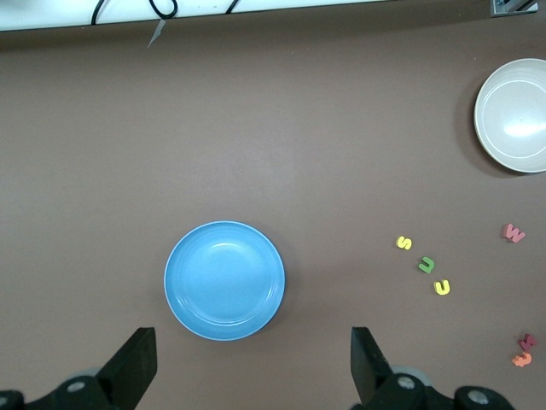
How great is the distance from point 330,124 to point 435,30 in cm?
25.7

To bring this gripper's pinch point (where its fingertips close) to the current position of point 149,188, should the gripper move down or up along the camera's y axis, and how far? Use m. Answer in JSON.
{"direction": "up", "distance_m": 0.097}

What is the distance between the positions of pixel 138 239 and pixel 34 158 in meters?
0.225

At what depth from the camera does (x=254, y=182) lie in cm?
57.3

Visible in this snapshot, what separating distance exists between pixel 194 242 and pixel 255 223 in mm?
108

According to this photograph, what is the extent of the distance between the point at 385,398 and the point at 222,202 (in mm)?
495

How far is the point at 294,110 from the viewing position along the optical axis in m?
0.576

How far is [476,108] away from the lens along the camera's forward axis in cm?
57.1

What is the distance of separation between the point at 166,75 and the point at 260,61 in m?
0.164

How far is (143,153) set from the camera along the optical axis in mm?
567

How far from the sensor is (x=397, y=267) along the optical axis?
58.0 cm

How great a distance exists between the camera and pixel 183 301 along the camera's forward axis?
0.555 metres

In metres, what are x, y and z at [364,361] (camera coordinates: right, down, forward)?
(0.034, 0.058, 0.125)

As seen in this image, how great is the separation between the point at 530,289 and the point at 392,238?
0.882 feet

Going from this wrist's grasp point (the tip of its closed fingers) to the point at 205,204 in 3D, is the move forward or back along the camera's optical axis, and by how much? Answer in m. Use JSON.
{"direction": "forward", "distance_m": 0.406}

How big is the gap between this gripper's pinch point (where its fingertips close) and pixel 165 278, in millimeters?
416

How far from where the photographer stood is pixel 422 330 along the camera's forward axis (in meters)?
0.581

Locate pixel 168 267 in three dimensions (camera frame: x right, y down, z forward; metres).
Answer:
(-0.176, 0.097, 0.543)

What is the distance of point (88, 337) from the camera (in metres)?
0.561

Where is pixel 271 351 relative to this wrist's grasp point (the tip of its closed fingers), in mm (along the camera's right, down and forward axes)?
(4, 185, 407)

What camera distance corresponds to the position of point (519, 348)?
58.8cm

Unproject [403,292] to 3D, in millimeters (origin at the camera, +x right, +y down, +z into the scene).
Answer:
(225, 147, 580)
